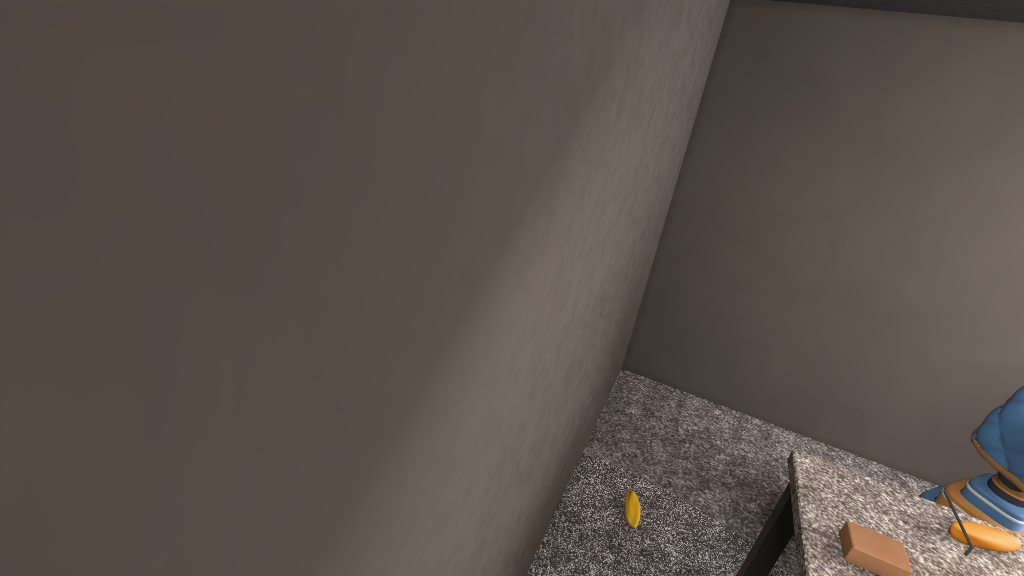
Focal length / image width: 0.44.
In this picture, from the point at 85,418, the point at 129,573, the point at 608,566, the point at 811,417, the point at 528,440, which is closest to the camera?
the point at 85,418

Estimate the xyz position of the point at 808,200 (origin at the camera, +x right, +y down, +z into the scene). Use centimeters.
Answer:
(154.7, -45.6, 241.9)

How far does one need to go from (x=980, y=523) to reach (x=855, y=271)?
131.1cm

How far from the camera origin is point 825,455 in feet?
8.98

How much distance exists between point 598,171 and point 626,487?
191.7 centimetres

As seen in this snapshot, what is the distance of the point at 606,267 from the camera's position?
1361 millimetres

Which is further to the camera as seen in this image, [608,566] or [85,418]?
[608,566]

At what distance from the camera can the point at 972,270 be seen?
223.3cm

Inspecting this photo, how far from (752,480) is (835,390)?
2.506 feet

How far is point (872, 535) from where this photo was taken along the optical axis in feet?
4.31

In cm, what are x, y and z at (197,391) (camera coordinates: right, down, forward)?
(-17.2, 5.7, 25.4)

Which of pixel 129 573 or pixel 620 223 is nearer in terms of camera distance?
pixel 129 573

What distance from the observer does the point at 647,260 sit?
2.51 metres

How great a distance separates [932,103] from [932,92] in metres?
0.05

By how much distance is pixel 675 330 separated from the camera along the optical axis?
117.50 inches

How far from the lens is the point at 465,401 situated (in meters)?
0.64

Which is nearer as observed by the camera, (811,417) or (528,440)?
(528,440)

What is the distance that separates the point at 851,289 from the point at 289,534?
2908 millimetres

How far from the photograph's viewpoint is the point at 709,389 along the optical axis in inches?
119.22

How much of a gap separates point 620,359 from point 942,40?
2125mm

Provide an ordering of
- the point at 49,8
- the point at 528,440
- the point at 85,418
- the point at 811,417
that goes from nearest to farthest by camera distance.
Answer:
1. the point at 49,8
2. the point at 85,418
3. the point at 528,440
4. the point at 811,417

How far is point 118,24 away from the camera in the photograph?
17.6 centimetres

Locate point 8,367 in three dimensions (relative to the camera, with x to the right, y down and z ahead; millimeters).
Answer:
(-192, 30, 177)
